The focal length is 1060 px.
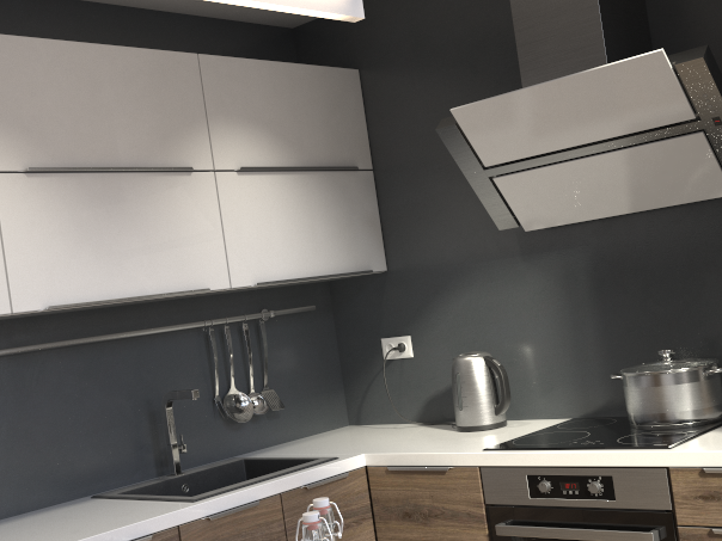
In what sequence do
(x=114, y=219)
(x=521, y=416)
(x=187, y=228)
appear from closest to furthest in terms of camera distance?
(x=114, y=219) → (x=187, y=228) → (x=521, y=416)

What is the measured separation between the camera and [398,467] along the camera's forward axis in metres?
3.38

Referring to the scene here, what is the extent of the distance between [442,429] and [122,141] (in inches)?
60.3

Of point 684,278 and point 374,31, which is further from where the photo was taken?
point 374,31

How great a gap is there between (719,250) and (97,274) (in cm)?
188

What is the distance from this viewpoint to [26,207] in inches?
117

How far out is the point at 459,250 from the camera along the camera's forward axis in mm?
3917

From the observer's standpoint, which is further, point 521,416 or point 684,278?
point 521,416

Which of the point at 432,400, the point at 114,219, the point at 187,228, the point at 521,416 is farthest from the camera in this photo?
the point at 432,400

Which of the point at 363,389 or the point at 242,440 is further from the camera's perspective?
the point at 363,389

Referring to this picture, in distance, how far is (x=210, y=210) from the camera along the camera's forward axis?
3.49 meters

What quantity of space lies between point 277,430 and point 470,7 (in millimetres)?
1711

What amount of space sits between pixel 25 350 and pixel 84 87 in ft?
2.70

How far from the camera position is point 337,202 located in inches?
156

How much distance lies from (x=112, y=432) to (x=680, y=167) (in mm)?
1974

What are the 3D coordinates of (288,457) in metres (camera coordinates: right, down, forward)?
(-0.25, 0.64, 3.58)

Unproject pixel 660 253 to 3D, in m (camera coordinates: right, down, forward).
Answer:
(0.95, -0.05, 3.42)

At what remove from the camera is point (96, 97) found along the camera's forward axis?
3203mm

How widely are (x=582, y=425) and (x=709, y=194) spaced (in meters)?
0.82

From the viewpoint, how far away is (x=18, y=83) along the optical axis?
300cm

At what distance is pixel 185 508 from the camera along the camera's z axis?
9.54ft

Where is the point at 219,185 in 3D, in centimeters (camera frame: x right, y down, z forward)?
(-47, -28, 354)

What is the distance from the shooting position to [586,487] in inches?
117
